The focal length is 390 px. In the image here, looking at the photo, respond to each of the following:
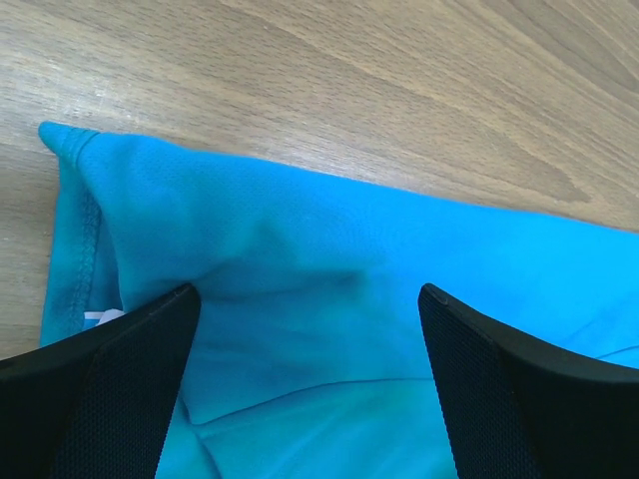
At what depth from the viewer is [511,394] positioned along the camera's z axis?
7.7 centimetres

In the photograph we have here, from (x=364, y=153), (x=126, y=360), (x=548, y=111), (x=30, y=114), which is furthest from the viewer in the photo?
(x=548, y=111)

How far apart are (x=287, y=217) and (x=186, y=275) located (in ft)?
0.141

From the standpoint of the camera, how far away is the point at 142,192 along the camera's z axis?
0.416 ft

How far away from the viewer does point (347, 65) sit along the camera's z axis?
16.4cm

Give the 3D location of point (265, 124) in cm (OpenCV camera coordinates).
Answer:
(-2.2, -4.7, 15.3)

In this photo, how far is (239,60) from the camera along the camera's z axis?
145 millimetres

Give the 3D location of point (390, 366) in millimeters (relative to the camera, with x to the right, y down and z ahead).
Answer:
(34, 61, 195)

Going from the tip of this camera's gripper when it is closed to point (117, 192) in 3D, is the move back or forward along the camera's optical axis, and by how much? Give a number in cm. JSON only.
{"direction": "back", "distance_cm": 2.6}

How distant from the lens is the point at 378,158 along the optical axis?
0.178m

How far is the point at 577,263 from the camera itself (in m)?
0.252

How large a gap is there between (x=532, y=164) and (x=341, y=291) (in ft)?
0.461

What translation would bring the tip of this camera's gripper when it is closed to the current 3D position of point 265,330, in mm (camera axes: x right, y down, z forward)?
(-17, 17, 12)

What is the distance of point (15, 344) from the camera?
0.130 metres

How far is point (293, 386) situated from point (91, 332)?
0.323 feet

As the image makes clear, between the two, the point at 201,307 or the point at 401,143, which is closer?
the point at 201,307

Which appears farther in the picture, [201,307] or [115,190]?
[201,307]

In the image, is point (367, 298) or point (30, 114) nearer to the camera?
point (30, 114)

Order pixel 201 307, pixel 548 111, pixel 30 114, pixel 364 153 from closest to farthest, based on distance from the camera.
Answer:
pixel 30 114
pixel 201 307
pixel 364 153
pixel 548 111

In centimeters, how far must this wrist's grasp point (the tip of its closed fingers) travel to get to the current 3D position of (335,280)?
2.5

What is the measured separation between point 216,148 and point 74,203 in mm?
51

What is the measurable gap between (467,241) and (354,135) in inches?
3.27

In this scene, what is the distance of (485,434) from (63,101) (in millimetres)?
155

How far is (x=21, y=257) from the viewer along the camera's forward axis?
0.416 feet

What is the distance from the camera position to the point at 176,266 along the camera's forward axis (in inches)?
5.39

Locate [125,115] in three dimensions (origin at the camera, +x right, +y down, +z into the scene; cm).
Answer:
(-6.7, -4.4, 13.2)

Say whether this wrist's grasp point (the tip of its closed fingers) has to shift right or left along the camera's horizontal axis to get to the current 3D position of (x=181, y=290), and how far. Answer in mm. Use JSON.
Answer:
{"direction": "left", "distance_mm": 43}
